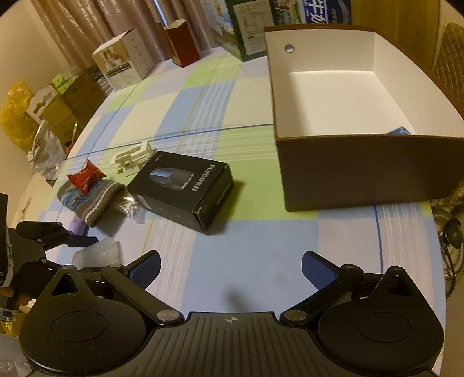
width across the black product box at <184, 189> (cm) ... 9
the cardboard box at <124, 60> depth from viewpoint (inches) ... 21
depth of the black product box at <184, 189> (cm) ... 25
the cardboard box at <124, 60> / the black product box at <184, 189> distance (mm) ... 593
